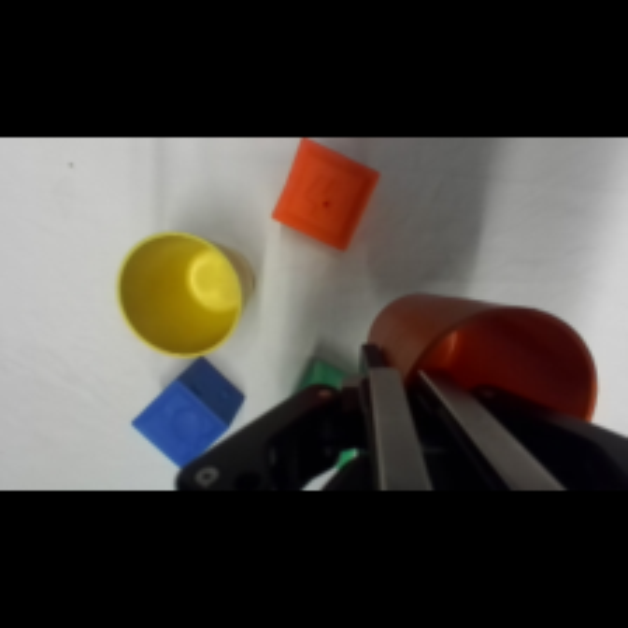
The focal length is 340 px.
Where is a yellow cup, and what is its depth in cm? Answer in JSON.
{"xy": [180, 292], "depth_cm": 27.5}
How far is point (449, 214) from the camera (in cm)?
26.5
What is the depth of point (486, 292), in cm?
27.8
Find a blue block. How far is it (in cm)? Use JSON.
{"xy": [189, 410], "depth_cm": 25.9}
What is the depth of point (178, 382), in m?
0.26
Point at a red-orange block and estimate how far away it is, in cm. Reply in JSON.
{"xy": [326, 194], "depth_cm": 22.1}
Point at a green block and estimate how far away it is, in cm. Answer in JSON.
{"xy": [326, 374], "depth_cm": 27.4}
